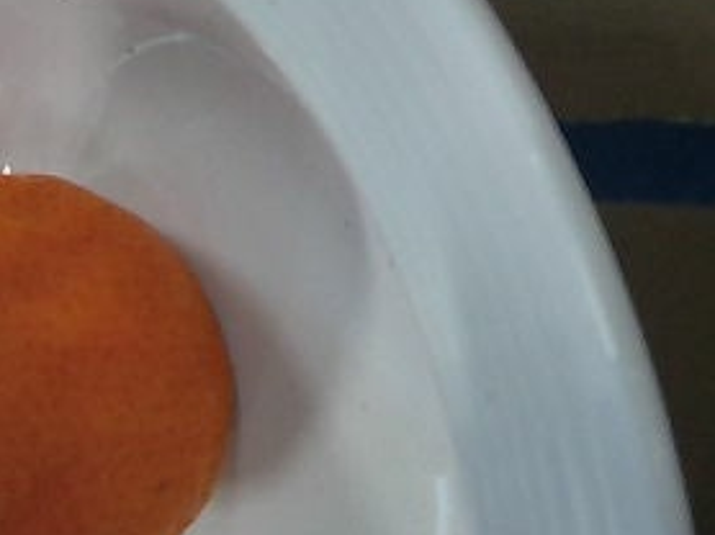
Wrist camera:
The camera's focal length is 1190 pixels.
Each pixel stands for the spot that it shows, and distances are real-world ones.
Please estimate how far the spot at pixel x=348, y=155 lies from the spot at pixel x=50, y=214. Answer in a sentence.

Between the spot at pixel x=348, y=155 and the spot at pixel x=50, y=214, the distance is 72 millimeters.

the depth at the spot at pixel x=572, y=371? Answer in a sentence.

The photo places the spot at pixel x=572, y=371 at a depth of 107 millimeters.

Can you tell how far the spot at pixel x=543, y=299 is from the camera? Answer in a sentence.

From where the picture was taken, the spot at pixel x=543, y=299 is about 107 millimeters away.

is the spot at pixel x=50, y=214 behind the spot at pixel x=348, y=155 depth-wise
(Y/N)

Y

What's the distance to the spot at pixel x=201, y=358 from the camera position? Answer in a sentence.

The spot at pixel x=201, y=358 appears at a camera distance of 186 millimeters.

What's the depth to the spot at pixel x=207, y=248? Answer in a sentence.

The z-distance from the camera to the spot at pixel x=207, y=248 is 191 millimeters.

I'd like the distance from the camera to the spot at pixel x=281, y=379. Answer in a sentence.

The distance between the lens and the spot at pixel x=281, y=379 is 188 millimeters.

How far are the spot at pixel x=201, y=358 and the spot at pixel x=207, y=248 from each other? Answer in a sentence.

The real-world distance between the spot at pixel x=201, y=358 and the spot at pixel x=207, y=248 is approximately 18 millimeters.

